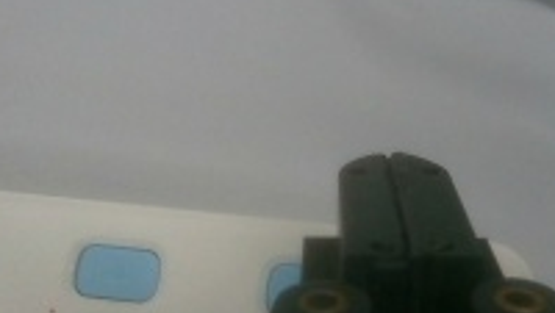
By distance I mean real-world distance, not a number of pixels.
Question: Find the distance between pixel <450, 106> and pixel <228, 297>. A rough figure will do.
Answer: approximately 85 mm

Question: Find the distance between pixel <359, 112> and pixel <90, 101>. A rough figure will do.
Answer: approximately 77 mm

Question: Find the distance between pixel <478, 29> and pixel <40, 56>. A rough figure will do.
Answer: approximately 130 mm

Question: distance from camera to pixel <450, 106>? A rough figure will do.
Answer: approximately 171 mm

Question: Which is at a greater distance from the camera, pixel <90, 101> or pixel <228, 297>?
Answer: pixel <90, 101>

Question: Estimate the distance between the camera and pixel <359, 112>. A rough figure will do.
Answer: approximately 172 mm

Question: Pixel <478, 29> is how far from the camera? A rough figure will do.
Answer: approximately 177 mm

